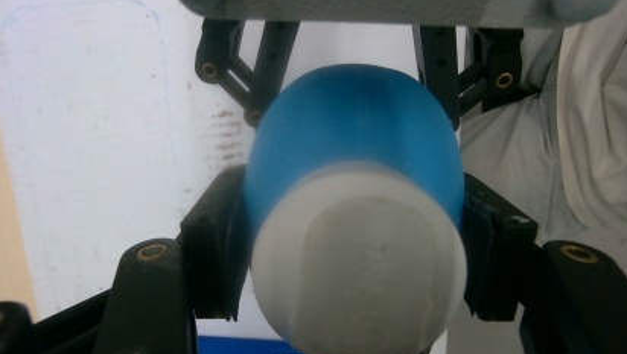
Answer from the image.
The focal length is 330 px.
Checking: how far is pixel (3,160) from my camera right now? Approximately 37.5 centimeters.
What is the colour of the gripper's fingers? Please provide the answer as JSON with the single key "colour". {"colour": "black"}
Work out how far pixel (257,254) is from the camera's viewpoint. 6.6 centimeters.
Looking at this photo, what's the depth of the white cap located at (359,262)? 6.1 centimeters.
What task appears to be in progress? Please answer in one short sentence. A gripper appears to be grasping an object above a white surface.
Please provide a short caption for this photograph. Gripper holding a rounded, two-toned object
